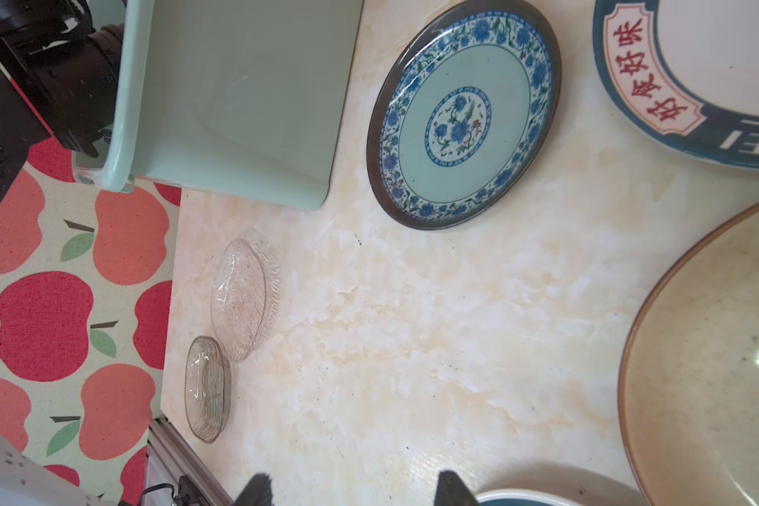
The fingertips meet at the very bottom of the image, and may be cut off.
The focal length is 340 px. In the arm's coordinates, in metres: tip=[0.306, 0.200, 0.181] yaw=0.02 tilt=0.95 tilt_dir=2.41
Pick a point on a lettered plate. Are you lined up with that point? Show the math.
Lettered plate: pixel (721, 75)
Going straight down, the gripper lands at: (542, 406)
Error right in the picture: about 0.091 m
Error up in the picture: about 0.155 m
Picture right, in the arm's axes = (cos(yaw), sin(yaw)) = (cos(0.02), sin(0.02)) = (1.000, 0.020)
Picture up, in the arm's axes = (-sin(yaw), cos(yaw)) = (-0.020, 1.000)
Move = error right * picture right + error up * picture up = 0.091 * (1.000, 0.020) + 0.155 * (-0.020, 1.000) = (0.088, 0.157) m
New position = tip + move = (0.306, 0.200) + (0.088, 0.157) = (0.394, 0.357) m
Distance to move = sqrt(0.088^2 + 0.157^2) = 0.180 m
Lined up (within 0.02 m)? 0.180 >= 0.02, so no
